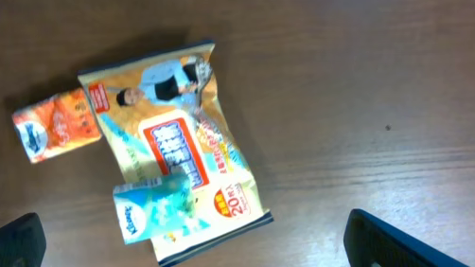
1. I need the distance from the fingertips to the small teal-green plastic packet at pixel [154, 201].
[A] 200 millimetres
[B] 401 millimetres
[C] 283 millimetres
A
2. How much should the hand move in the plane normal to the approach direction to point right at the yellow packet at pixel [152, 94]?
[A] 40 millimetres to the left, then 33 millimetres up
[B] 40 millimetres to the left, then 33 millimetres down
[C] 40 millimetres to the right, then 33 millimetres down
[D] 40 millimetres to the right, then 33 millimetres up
B
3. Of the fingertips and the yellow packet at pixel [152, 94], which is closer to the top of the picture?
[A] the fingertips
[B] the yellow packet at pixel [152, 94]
B
